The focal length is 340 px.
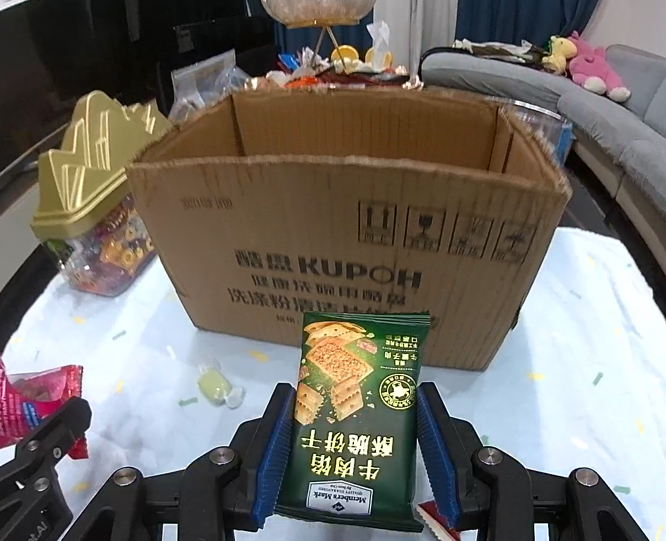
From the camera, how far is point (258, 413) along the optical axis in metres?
0.21

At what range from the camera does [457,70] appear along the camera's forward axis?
57.04 inches

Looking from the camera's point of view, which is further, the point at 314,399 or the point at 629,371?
the point at 629,371

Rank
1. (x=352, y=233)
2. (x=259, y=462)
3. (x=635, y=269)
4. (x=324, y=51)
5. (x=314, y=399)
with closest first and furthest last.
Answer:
(x=259, y=462), (x=314, y=399), (x=352, y=233), (x=635, y=269), (x=324, y=51)

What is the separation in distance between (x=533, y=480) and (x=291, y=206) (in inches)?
5.55

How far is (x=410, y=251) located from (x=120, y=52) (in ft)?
6.25

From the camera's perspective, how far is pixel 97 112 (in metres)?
0.26

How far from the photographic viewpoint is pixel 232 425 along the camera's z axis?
20.0 centimetres

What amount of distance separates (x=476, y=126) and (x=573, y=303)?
18.2 centimetres

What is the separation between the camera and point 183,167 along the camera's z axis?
151mm

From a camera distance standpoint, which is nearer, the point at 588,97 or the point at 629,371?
the point at 629,371

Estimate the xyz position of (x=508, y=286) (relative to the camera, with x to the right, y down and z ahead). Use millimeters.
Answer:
(89, 7, 156)

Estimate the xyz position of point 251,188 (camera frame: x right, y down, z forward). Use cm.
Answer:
(-3.8, -3.8, 15.2)

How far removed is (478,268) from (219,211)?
131 mm

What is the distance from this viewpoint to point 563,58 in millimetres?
1555

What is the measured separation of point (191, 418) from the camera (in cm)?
20.4

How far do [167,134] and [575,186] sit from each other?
1.852 feet

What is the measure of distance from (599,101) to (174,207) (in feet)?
6.22

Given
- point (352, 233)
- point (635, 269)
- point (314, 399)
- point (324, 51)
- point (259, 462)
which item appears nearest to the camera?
point (259, 462)

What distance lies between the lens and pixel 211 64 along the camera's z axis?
47.2 centimetres

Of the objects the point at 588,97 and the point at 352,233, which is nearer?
the point at 352,233

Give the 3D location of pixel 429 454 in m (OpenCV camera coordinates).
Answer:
(0.027, 0.052, 0.084)

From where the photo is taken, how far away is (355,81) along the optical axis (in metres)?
0.40
